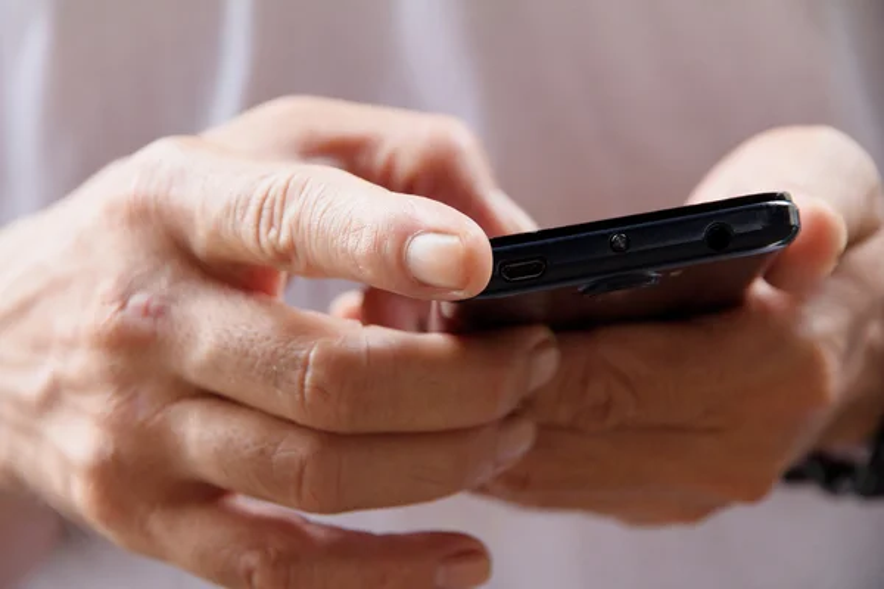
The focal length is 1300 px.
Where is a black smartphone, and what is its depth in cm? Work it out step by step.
Location: (629, 267)
Endpoints: (435, 311), (797, 228)
Size in the image = √((797 - 435)² + (311 - 228)²) = 371 px
Actual size ≈ 7.0 cm
Distance = focal length × actual size / size in the image = 1300 × 7.0 / 371 = 24.5 cm
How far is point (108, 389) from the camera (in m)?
0.288
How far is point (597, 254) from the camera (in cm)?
24.4
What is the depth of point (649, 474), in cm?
32.0
